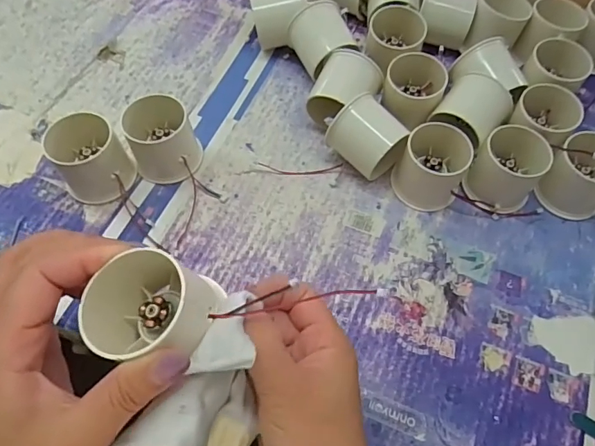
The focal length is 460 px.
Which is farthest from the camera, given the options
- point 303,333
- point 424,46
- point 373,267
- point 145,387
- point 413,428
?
point 424,46

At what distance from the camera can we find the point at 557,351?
1.069 ft

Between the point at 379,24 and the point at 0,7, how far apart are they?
0.393 m

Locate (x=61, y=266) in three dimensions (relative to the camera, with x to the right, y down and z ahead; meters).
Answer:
(-0.106, 0.019, 0.211)

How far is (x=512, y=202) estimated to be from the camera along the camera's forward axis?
0.374 metres

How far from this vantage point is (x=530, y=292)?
1.140 ft

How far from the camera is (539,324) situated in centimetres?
33.5

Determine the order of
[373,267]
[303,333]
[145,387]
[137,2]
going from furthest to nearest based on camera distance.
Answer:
1. [137,2]
2. [373,267]
3. [303,333]
4. [145,387]

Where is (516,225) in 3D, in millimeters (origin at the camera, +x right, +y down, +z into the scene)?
(182, 2, 375)

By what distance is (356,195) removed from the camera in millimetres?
389

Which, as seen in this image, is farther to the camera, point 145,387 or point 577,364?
point 577,364

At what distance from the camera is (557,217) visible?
0.378 m

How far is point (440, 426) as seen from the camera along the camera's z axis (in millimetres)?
303

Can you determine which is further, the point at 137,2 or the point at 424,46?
the point at 137,2

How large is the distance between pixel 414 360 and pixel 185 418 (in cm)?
17.9

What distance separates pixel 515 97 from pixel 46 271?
1.193ft

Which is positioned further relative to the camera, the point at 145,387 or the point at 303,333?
the point at 303,333

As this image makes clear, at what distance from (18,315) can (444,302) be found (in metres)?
0.271

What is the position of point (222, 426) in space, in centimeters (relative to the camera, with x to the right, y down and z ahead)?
(-3.7, 10.2, 23.1)

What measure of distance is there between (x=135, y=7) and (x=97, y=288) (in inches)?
14.66

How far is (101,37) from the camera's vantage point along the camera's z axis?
47.3 centimetres

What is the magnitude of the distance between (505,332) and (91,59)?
1.461 ft

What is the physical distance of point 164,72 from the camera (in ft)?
1.475
